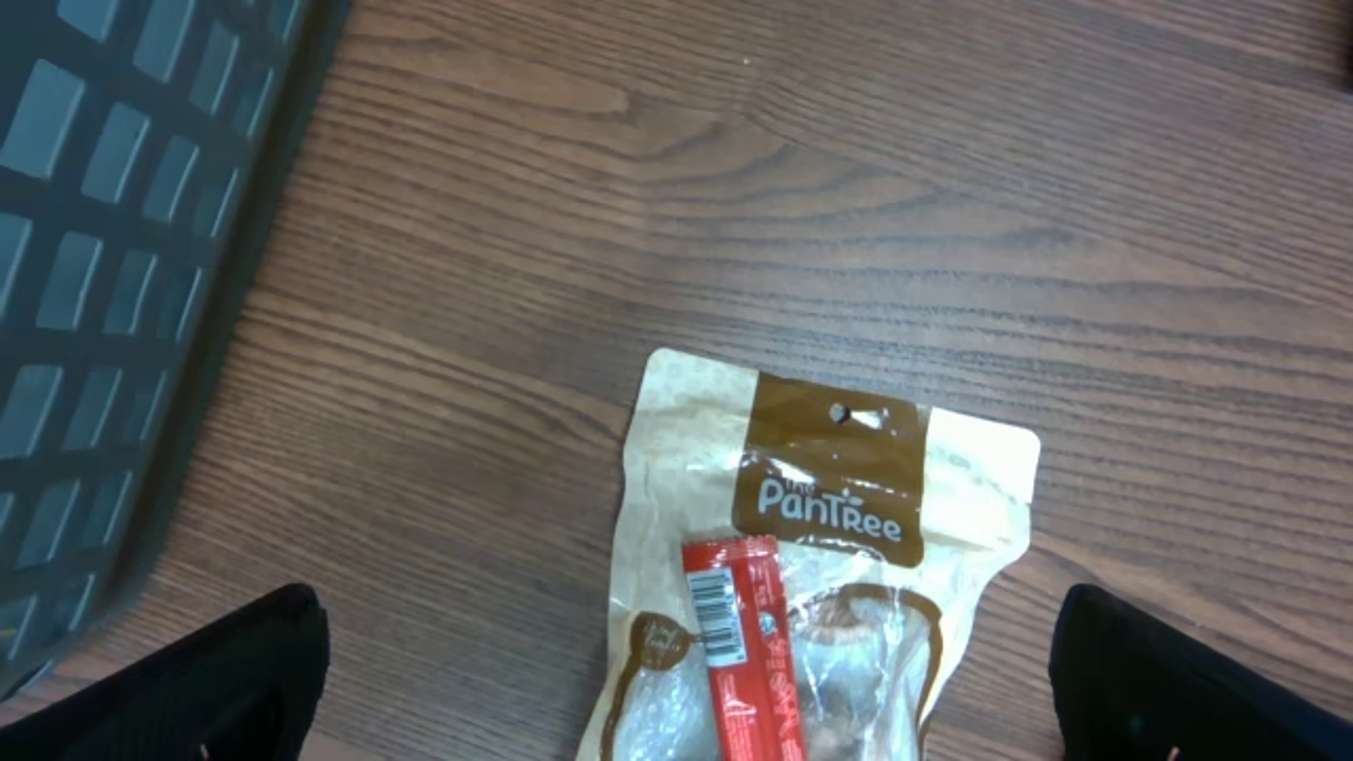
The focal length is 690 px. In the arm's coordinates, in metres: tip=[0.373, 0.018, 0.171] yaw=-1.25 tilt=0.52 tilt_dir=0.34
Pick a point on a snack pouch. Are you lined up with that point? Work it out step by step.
Snack pouch: at (884, 483)
Where the gripper would land: (679, 502)
Error right in the image ≈ 0.077 m
Error up in the image ≈ 0.007 m
Image right, in the arm's axes = (cos(yaw), sin(yaw)) = (cos(-1.25), sin(-1.25)) = (0.315, -0.949)
Image up, in the arm's axes = (-sin(yaw), cos(yaw)) = (0.949, 0.315)
Move = error right × image right + error up × image up = 0.077 × (0.315, -0.949) + 0.007 × (0.949, 0.315) = (0.031, -0.071) m
Target = tip + move = (0.373, 0.018) + (0.031, -0.071) = (0.404, -0.053) m
Length of the move = √(0.031² + (-0.071)²) = 0.077 m
Lined up (within 0.02 m)? 0.077 ≥ 0.02, so no
